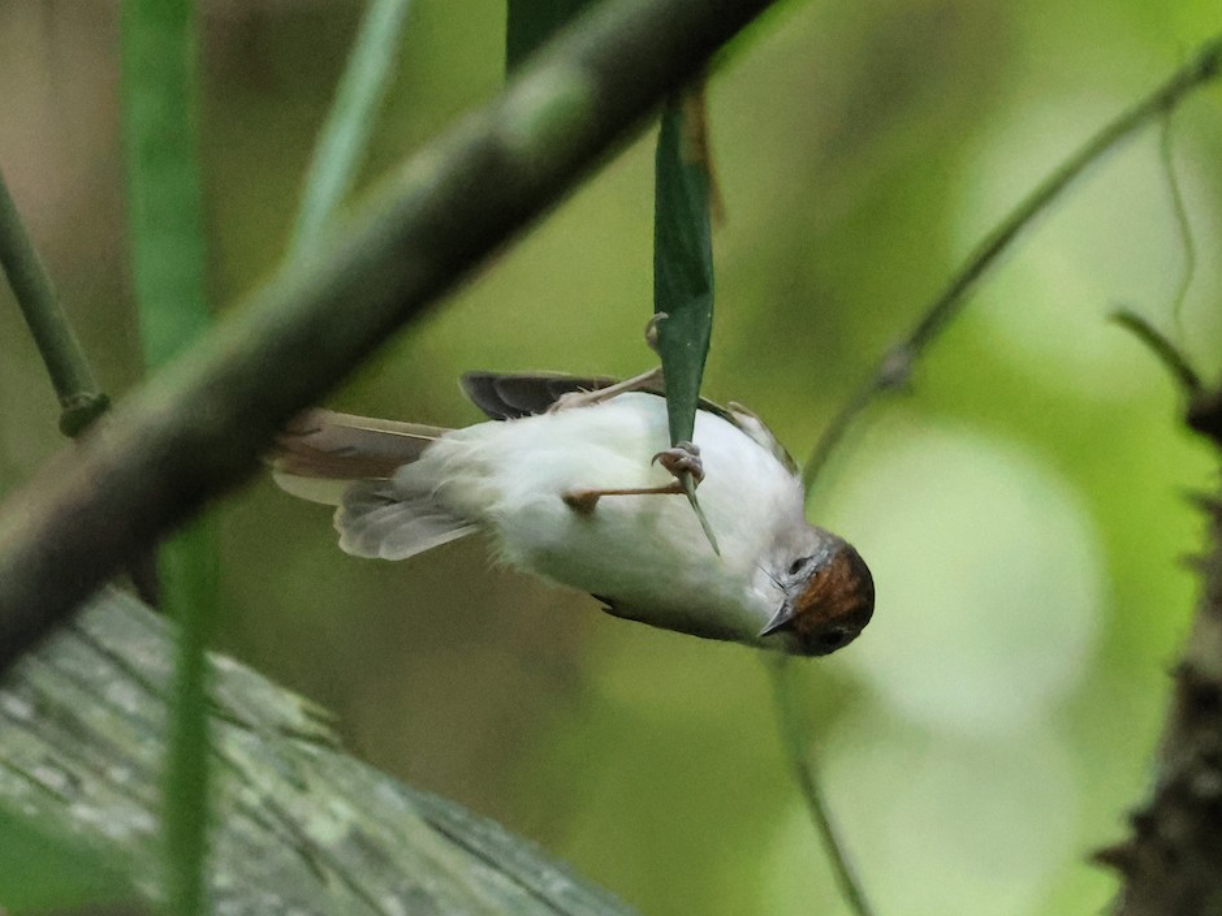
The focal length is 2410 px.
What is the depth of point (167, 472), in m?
0.195
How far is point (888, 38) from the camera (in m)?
0.558
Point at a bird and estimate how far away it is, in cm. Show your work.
Position in the image: (597, 506)
Opposite edges: (283, 431), (868, 571)
Span in pixels = sqrt((868 - 283)**2 + (571 - 431)**2) = 602 px
Actual span ~ 10.2 cm
Depth = focal length * actual span / span in pixels = 2410 * 10.2 / 602 = 40.8 cm
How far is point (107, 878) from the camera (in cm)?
20.2
